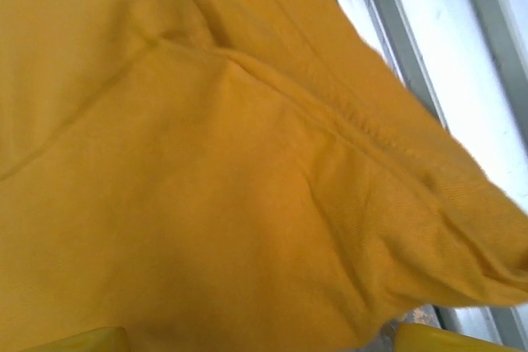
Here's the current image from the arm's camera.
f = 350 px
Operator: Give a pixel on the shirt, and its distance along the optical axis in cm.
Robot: column 215, row 197, 11 centimeters
